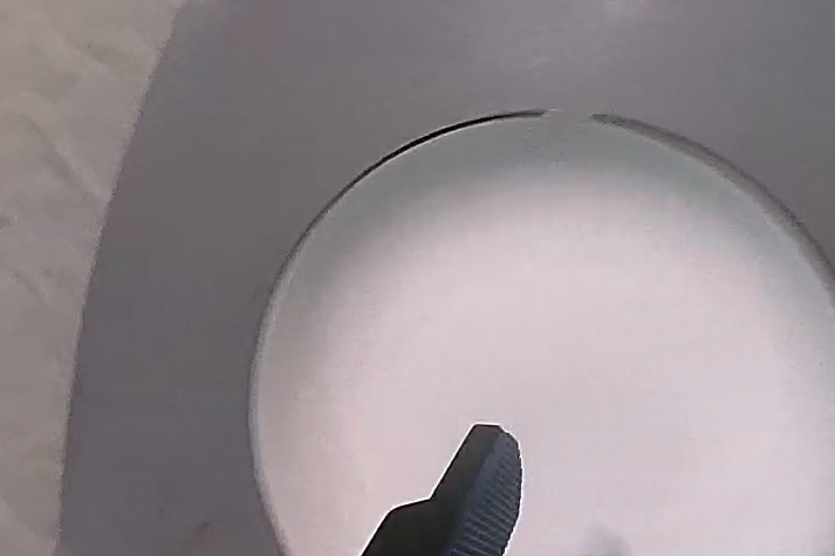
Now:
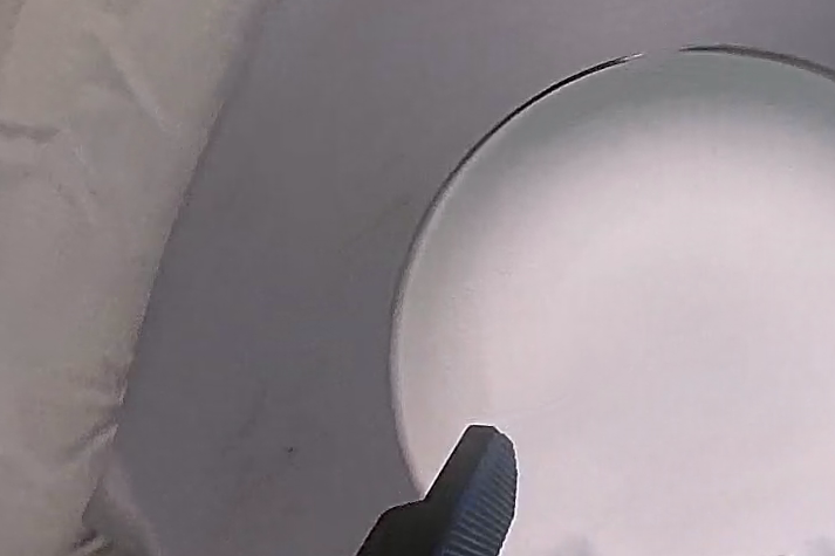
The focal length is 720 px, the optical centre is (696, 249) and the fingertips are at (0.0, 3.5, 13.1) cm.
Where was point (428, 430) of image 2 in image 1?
[299, 505]
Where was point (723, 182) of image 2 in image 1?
[553, 243]
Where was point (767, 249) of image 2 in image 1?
[608, 305]
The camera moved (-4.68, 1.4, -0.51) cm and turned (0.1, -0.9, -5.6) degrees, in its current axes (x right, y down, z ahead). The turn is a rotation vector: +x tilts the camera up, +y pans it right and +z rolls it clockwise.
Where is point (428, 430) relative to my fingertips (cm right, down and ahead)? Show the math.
Same point in image 1: (299, 505)
Lens distortion: too large to triangulate
Depth by eye ≈ 18.7 cm
Right of the camera ≈ -7.5 cm
Down from the camera ≈ 5.1 cm
Offset = (right, down, depth) - fingertips = (-7.5, 5.1, 18.7) - (0.0, 3.5, 13.1) = (-7.5, 1.6, 5.6) cm
Would the fingertips close on that exact spot? no
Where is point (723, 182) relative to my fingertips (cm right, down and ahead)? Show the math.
Same point in image 1: (553, 243)
Lens distortion: small
With the camera's turn undone = (553, 243) rotated by (-0.1, 0.9, 5.6) degrees = (566, 231)
Parallax in x = 566 - 723 = -157 px
Pixels from centre = 566 - 696 = -130 px
Depth = (focal length * move right - pixels from centre * move ahead) / parallax = (720 * (-4.68) - (-130) * (-0.51)) / (-157) = (-3369.6 - 66.3) / (-157) = -3435.9 / (-157) = 21.9 cm
Right of the camera = (x - centre x) * depth / focal length = (723 - 696) * 21.9 / 720 = 0.8 cm
Down from the camera = (y - centre y) * depth / focal length = (182 - 249) * 21.9 / 720 = -2.0 cm
Offset = (right, down, depth) - fingertips = (0.8, -2.0, 21.9) - (0.0, 3.5, 13.1) = (0.8, -5.5, 8.8) cm
Would the fingertips close on that exact spot? no
